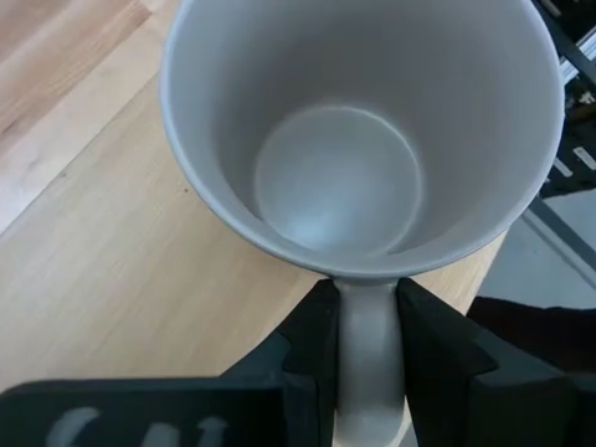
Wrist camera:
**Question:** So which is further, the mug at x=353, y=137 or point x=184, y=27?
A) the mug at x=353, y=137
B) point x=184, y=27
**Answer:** A

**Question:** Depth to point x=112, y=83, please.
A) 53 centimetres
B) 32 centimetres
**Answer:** B

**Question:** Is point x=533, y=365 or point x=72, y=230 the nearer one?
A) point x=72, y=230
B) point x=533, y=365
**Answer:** B

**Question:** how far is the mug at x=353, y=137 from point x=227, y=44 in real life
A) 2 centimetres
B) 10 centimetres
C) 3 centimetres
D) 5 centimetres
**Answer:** D

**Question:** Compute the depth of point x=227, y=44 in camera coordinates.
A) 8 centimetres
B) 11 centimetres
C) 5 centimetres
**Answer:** B

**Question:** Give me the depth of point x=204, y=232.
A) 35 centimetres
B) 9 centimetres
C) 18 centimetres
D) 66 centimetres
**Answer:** C

